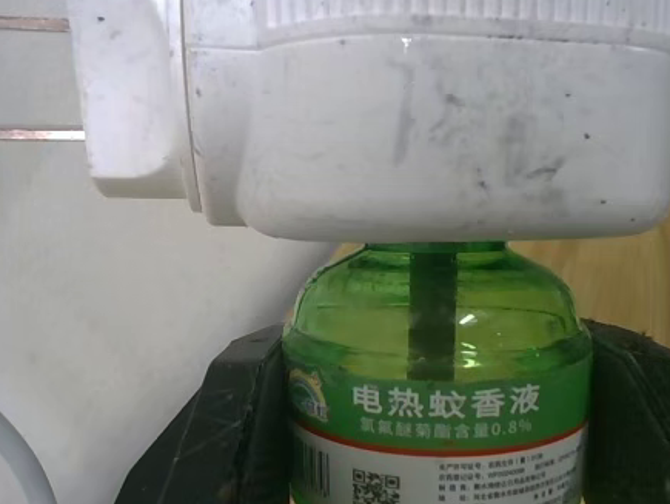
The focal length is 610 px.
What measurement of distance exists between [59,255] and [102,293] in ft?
0.089

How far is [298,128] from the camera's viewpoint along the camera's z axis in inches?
2.37

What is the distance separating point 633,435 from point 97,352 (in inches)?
9.19

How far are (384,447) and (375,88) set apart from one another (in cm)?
3.9

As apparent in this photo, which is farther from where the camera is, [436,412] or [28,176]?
[28,176]

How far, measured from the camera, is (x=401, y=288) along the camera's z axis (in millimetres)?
69

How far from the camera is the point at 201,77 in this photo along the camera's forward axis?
63mm

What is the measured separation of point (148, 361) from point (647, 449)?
0.822 feet

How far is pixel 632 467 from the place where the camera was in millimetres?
66

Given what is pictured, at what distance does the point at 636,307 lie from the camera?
0.285 meters

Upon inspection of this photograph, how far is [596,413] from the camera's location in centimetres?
7.6

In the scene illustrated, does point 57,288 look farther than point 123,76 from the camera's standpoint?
Yes

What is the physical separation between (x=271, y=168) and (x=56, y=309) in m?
0.202

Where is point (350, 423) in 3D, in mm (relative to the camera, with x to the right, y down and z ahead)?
(2, 20, 69)

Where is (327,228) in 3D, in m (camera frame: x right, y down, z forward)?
(-0.001, -0.002, 0.063)

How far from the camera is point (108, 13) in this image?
6.4 cm

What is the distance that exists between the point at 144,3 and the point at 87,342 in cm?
21.4

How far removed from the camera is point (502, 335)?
0.221 ft

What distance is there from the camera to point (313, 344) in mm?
74

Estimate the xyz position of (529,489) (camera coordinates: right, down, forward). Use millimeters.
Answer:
(23, 28, 68)
